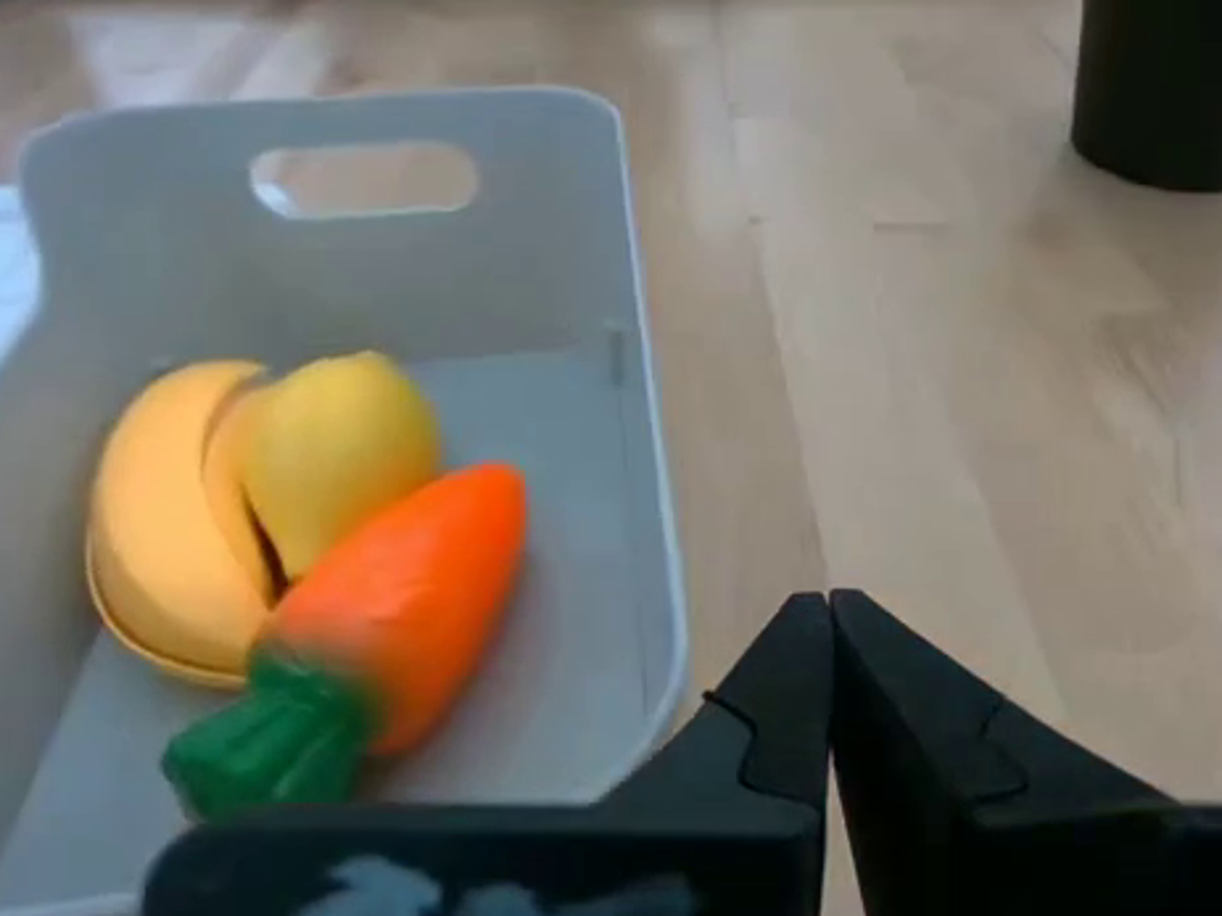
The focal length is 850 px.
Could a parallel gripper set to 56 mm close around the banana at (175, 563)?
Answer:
Yes
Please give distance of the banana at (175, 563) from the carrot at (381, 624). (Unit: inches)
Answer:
2.1 in
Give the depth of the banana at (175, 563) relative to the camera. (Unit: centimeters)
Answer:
18.2 cm
